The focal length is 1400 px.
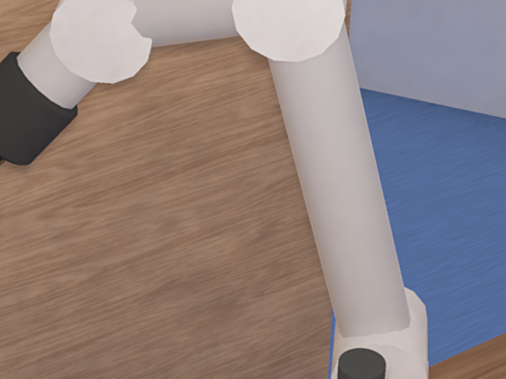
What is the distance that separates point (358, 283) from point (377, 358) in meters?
0.133

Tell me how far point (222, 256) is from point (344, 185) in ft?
1.752

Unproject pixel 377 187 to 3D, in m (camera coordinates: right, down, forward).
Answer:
(0.087, -0.001, 0.981)

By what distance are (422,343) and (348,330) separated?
5.8 centimetres

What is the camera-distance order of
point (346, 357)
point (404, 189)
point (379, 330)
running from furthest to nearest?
point (404, 189) → point (379, 330) → point (346, 357)

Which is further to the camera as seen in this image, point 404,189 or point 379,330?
point 404,189

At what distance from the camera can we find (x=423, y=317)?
1075 mm

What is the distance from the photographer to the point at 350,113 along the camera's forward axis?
3.088 ft

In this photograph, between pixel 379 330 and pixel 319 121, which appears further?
pixel 379 330

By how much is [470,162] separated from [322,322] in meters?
1.493

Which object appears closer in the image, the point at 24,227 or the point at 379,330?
the point at 379,330

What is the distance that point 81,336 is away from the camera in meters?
1.421

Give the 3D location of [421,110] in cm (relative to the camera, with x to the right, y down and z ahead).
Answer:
(39.0, -18.2, 323.9)

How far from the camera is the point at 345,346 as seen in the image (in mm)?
1036

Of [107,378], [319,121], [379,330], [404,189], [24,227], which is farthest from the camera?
[404,189]

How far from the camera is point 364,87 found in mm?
3322

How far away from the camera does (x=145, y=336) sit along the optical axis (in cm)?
147.4

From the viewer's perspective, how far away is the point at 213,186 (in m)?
1.427

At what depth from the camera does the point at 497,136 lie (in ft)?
10.321

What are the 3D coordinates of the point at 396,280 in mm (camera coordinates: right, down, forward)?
(104, 66, 1020)

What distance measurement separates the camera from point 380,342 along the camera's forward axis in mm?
1020

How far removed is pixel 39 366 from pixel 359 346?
0.488m

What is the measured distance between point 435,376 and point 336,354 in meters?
0.205
